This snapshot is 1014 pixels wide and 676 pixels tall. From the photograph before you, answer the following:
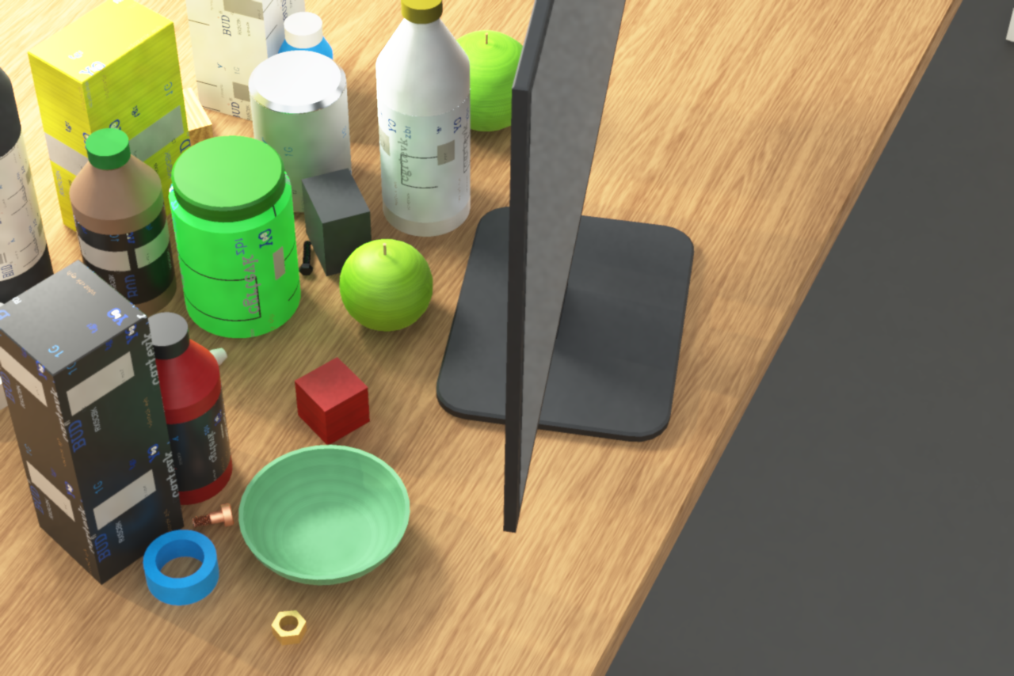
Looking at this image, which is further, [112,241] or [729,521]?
[729,521]

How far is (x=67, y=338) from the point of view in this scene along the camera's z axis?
115.5 centimetres

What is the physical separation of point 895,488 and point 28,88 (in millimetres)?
1341

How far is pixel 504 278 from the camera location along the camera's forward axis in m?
1.474

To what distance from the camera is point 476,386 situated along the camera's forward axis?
4.584ft

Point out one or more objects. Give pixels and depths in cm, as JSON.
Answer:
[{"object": "jar", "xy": [235, 236], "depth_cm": 135.8}]

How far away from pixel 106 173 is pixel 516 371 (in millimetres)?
430

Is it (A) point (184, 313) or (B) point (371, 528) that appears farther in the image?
(A) point (184, 313)

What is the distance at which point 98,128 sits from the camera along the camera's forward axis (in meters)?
1.412

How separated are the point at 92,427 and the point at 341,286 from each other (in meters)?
0.286

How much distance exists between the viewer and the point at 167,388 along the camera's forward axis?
125.6 cm

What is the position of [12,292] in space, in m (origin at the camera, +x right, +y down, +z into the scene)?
(-0.365, -0.034, 1.434)

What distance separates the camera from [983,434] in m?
2.598

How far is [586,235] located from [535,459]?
8.75 inches

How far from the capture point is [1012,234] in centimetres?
286.6

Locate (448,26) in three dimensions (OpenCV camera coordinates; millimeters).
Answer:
(-51, -273, 1702)

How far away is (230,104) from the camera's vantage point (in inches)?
63.21

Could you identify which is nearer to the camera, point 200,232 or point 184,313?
point 200,232
